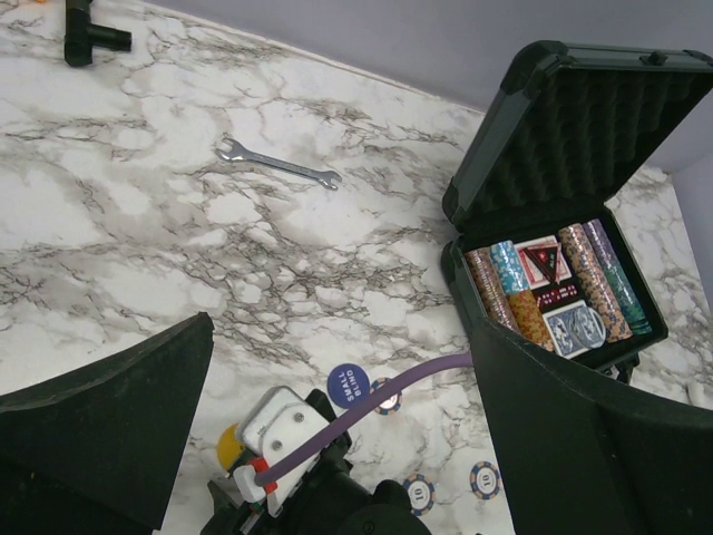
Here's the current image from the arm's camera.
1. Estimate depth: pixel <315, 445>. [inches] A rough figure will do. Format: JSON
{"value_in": 10}
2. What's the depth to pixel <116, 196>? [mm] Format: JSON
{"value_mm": 438}
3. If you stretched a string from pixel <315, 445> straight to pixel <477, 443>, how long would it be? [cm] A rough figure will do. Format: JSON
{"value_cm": 31}
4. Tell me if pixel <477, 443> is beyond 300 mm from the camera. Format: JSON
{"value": true}
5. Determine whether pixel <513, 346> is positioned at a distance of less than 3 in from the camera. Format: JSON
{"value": false}
